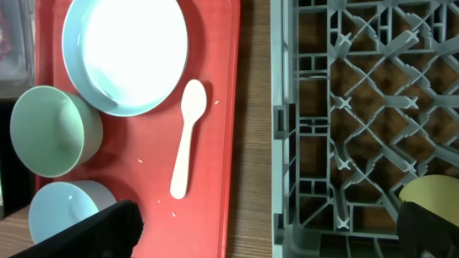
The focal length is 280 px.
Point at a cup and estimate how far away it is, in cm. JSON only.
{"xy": [56, 123], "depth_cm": 39.7}
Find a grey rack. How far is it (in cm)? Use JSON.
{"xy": [323, 235], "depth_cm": 31.5}
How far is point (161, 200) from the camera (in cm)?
37.3
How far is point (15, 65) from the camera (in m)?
0.40
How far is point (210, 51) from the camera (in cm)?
34.4
